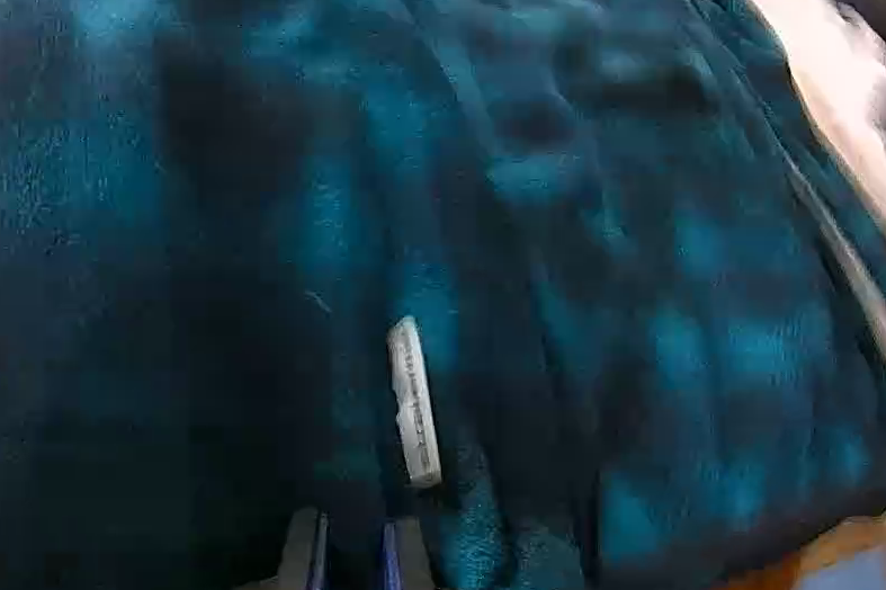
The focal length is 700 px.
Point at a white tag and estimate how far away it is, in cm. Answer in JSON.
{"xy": [403, 345], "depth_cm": 14.8}
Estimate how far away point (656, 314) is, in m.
0.21
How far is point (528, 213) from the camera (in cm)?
19.2
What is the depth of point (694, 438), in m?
0.18
